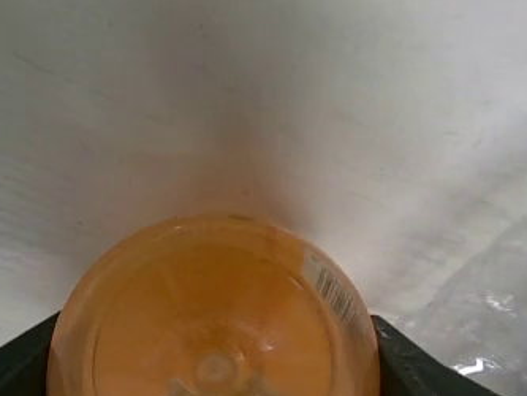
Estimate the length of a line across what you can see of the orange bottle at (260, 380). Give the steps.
Real size ≈ 6.1 cm
Opposite edges: (48, 380), (379, 380)
Size in the image = 379 - 48 = 331 px
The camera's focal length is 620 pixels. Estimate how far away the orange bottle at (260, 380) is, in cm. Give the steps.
Depth = focal length * real size / size in the image = 620 * 6.1 / 331 = 11.4 cm
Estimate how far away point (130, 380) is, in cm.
11.5
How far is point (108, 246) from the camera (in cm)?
16.6
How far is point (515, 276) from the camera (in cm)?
18.2
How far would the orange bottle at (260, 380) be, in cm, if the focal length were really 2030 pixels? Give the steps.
Depth = focal length * real size / size in the image = 2030 * 6.1 / 331 = 37.4 cm
